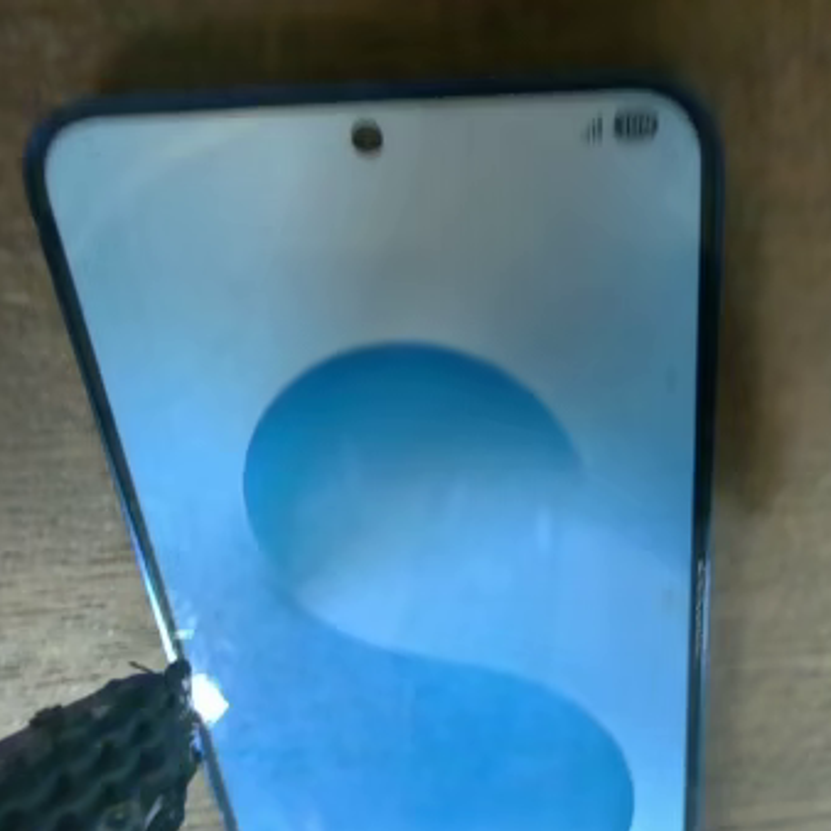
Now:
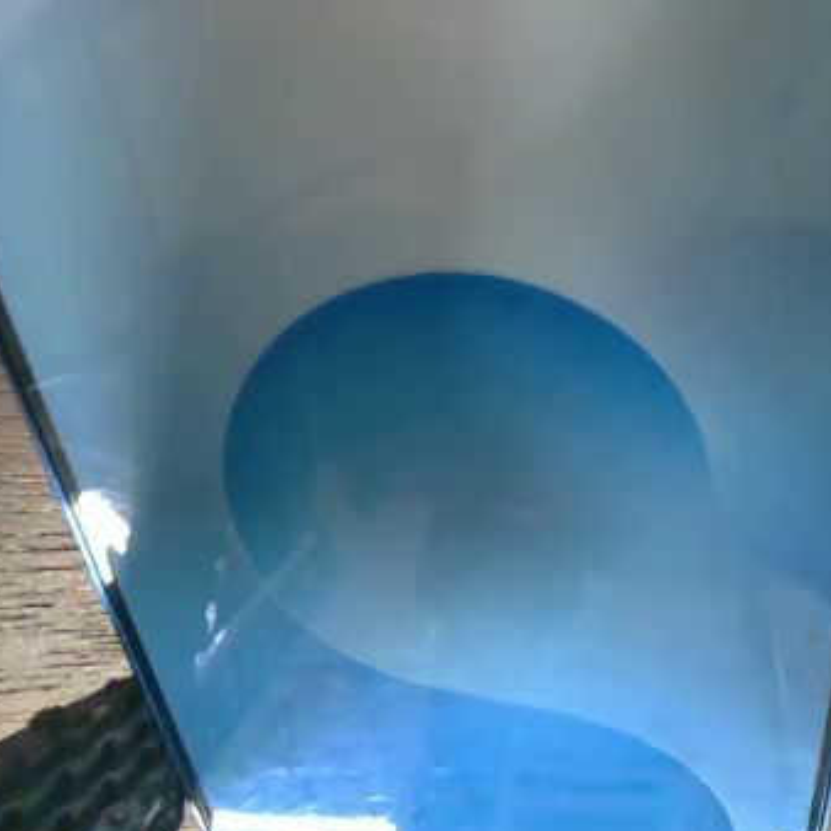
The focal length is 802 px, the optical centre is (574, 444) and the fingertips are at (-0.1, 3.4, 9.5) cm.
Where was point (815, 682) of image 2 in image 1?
[673, 632]
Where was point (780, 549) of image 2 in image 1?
[640, 532]
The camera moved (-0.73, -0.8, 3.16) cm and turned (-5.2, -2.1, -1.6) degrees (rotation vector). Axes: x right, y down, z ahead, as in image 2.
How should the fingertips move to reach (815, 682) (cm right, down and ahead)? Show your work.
Match in image 1: (673, 632)
Lens distortion: small
Without the rotation = (673, 632) rotated by (5.2, 2.1, 1.6) degrees = (697, 560)
Parallax in y = 560 - 682 = -122 px
Pixels from centre = 560 - 444 = 116 px
Depth = (focal length * move down - pixels from centre * move ahead) / parallax = (802 * (-0.8) - 116 * 3.16) / (-122) = (-641.6 - 366.56) / (-122) = -1008.16 / (-122) = 8.3 cm
Right of the camera = (x - centre x) * depth / focal length = (815 - 574) * 8.3 / 802 = 2.5 cm
Down from the camera = (y - centre y) * depth / focal length = (682 - 444) * 8.3 / 802 = 2.5 cm
From the fingertips = (right, down, depth) - fingertips = (2.5, 2.5, 8.3) - (-0.1, 3.4, 9.5) = (2.6, -0.9, -1.2) cm
Between the fingers? maybe
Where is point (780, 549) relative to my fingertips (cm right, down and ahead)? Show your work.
Match in image 1: (640, 532)
Lens distortion: small
Without the rotation = (640, 532) rotated by (5.2, 2.1, 1.6) degrees = (668, 461)
Parallax in x = 668 - 780 = -112 px
Pixels from centre = 668 - 574 = 94 px
Depth = (focal length * move right - pixels from centre * move ahead) / parallax = (802 * (-0.73) - 94 * 3.16) / (-112) = (-585.46 - 297.04) / (-112) = -882.5 / (-112) = 7.9 cm
Right of the camera = (x - centre x) * depth / focal length = (780 - 574) * 7.9 / 802 = 2.0 cm
Down from the camera = (y - centre y) * depth / focal length = (549 - 444) * 7.9 / 802 = 1.0 cm
From the fingertips = (right, down, depth) - fingertips = (2.0, 1.0, 7.9) - (-0.1, 3.4, 9.5) = (2.1, -2.4, -1.6) cm
Between the fingers? no
